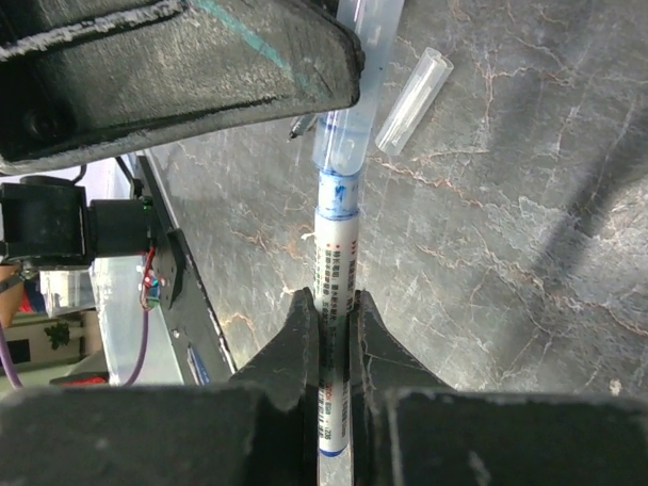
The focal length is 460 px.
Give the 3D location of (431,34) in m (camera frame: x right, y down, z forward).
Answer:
(0.040, -0.077, 0.170)

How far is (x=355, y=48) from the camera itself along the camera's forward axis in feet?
0.28

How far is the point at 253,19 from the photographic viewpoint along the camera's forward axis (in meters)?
0.08

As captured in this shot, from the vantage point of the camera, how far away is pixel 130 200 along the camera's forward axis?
501mm

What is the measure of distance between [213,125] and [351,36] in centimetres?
3.3

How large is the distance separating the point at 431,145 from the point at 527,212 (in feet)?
0.16

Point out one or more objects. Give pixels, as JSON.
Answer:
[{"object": "clear cap", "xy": [350, 135]}]

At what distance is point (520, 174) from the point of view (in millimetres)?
142

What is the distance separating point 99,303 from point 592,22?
102.6cm

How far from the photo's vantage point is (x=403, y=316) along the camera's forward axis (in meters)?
0.19

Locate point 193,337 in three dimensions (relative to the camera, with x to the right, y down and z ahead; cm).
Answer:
(-12.2, 8.9, 43.7)

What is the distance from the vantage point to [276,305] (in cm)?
29.0

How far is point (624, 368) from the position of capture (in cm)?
11.8

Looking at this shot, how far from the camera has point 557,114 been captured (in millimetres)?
130

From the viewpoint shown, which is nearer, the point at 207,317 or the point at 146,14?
the point at 146,14

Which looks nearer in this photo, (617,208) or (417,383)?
(417,383)

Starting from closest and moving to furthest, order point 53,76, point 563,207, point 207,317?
point 53,76
point 563,207
point 207,317

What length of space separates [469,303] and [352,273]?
0.214 feet
